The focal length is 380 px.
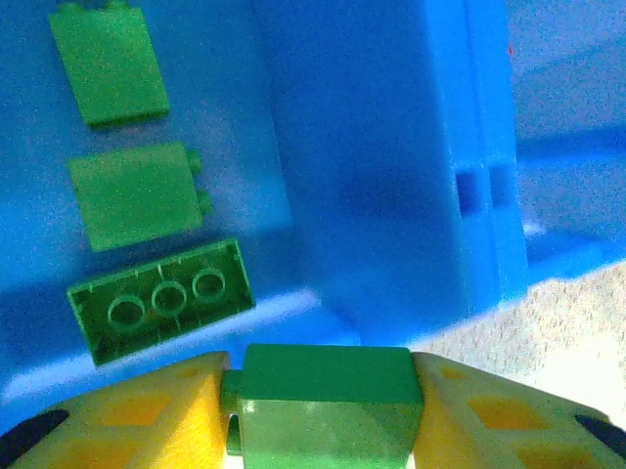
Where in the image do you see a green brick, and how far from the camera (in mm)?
(328, 386), 82 mm

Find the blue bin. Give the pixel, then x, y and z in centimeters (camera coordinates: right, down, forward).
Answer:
(391, 147), at (2.2, -2.4, 10.5)

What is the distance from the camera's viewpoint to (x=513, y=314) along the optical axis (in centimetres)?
25.9

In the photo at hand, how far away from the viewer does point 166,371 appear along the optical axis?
0.256 ft

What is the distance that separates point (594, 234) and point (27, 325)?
274mm

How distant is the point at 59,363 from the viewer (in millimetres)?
154

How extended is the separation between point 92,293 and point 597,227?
0.805 feet

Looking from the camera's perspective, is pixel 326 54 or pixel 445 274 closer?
pixel 445 274

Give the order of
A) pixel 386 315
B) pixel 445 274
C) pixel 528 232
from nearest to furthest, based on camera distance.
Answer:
pixel 445 274
pixel 386 315
pixel 528 232

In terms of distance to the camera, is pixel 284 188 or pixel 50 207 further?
pixel 284 188

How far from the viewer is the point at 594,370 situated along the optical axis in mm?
299

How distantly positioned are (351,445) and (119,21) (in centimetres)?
16.0

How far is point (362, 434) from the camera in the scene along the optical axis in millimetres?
83

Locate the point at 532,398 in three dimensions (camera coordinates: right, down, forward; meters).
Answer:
(0.039, 0.029, 0.067)

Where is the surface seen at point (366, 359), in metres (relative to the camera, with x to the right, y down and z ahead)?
(0.012, 0.029, 0.087)

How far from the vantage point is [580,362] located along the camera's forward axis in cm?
29.2

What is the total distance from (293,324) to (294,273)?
34mm

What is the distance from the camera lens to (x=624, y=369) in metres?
0.315

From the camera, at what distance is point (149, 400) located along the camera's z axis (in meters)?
0.069
